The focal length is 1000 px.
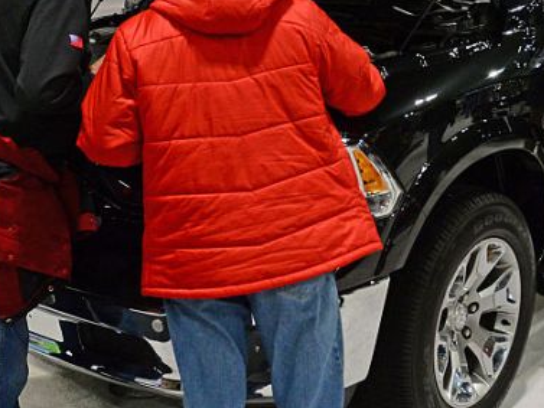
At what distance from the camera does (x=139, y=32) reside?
208cm

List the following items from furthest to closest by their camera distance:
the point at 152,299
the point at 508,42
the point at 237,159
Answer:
the point at 508,42 > the point at 152,299 > the point at 237,159

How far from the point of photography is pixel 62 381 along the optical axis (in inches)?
141

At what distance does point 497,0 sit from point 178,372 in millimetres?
1518

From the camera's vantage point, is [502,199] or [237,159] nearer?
[237,159]

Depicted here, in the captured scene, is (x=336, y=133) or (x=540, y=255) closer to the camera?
(x=336, y=133)

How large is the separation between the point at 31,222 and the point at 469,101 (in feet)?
3.84

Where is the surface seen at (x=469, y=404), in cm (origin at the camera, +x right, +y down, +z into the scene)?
(58, 59, 294)

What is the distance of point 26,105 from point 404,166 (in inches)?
35.3

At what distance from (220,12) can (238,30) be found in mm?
56

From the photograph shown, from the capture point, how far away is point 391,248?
244cm

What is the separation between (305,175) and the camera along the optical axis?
82.9 inches

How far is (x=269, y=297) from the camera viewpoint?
2.15 meters

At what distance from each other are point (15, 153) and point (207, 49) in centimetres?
59

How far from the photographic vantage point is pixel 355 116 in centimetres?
231

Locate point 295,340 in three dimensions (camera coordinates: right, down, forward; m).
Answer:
(0.05, 0.30, 2.20)

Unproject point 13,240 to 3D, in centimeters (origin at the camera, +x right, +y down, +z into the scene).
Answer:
(-58, 8, 237)

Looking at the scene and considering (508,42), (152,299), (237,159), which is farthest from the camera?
(508,42)

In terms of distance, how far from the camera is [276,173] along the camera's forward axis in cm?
208

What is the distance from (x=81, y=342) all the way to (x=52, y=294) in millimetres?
141

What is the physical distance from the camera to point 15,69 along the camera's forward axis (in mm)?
2308

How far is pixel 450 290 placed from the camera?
9.10ft
